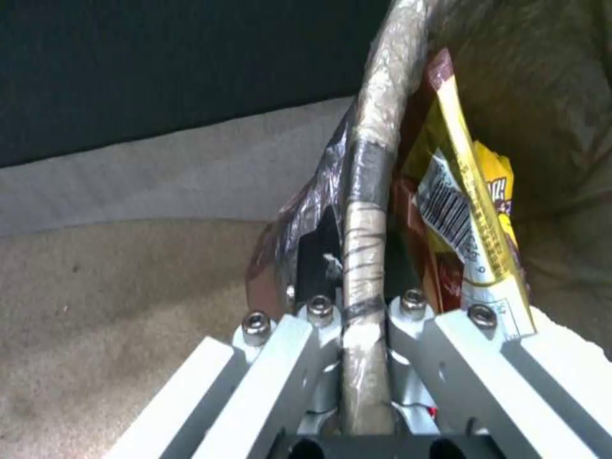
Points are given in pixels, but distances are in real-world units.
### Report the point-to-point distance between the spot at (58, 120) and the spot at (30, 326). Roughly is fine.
about 26 cm

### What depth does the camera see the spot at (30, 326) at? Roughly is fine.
about 37 cm

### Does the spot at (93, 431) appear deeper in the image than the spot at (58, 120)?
yes

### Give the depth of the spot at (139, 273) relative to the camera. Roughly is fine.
about 40 cm

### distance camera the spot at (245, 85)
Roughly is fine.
about 24 cm

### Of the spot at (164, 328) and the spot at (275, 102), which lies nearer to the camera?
the spot at (275, 102)

